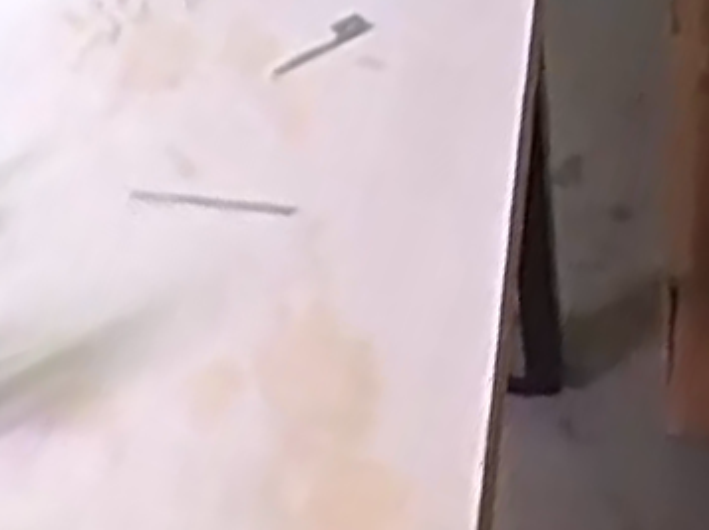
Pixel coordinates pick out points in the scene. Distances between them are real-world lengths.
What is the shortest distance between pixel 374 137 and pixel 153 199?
8.1 centimetres

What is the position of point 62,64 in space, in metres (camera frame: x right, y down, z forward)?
(-0.112, -0.078, 0.589)

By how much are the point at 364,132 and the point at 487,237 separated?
71 millimetres

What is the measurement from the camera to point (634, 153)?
1.305 m

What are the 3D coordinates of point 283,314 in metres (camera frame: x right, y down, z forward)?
(-0.023, 0.016, 0.491)

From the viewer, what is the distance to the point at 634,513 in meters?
1.167

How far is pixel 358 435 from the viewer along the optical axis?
456 millimetres

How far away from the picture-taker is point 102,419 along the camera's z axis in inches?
18.70

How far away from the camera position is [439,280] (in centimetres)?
49.1

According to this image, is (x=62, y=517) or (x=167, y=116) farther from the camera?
(x=167, y=116)

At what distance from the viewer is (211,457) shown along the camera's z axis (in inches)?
18.12

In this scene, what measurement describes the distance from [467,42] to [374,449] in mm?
180

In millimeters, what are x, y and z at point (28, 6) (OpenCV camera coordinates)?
(-130, -104, 610)

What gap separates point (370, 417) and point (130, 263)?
0.358 feet

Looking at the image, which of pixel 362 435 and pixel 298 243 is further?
pixel 298 243

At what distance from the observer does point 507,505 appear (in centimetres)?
116.3

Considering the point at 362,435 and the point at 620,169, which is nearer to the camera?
the point at 362,435

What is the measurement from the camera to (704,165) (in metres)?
0.911

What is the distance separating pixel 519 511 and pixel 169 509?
2.440 ft

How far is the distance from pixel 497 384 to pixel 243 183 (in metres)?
0.130

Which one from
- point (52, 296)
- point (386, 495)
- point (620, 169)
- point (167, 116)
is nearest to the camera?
point (386, 495)

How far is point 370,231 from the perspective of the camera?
1.681ft

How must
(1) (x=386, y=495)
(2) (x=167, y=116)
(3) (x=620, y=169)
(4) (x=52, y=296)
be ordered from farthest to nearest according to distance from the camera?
(3) (x=620, y=169) → (2) (x=167, y=116) → (4) (x=52, y=296) → (1) (x=386, y=495)
